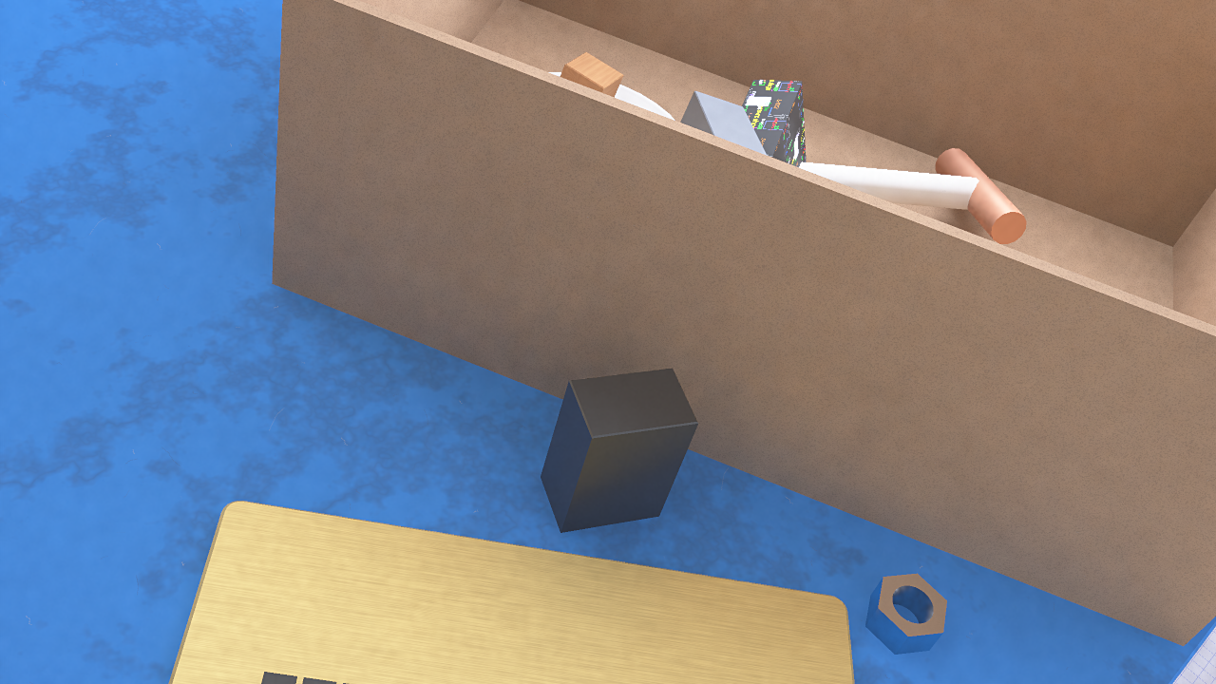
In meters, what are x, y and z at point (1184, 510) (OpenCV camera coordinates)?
(0.314, 0.092, 0.702)

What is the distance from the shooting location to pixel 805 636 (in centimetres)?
70.5

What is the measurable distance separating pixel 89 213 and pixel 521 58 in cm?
36.3

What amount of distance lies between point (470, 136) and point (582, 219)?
0.075 meters

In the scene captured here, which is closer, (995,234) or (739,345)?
(739,345)

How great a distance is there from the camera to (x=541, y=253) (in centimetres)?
72.3

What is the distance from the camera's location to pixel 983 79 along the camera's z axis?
99.9cm

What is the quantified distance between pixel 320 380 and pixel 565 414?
0.163 meters

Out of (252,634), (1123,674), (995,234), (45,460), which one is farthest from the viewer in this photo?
(995,234)

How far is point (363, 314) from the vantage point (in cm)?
80.4

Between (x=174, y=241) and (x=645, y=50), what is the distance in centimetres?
43.6

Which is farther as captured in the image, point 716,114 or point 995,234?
point 995,234

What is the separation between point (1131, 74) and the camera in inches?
37.79

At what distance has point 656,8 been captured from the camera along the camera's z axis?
104.6 centimetres

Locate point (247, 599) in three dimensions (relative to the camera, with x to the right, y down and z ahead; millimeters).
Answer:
(-182, 130, 648)

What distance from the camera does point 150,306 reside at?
778 millimetres

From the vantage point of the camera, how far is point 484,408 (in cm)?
78.1
